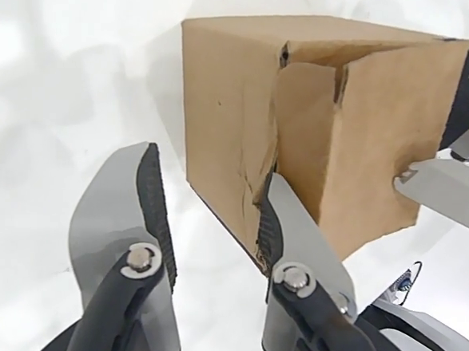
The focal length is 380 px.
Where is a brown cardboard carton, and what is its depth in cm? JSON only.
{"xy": [339, 104], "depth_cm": 11.2}
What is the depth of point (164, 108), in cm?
18.0
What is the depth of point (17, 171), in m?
0.165
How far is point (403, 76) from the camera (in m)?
0.120
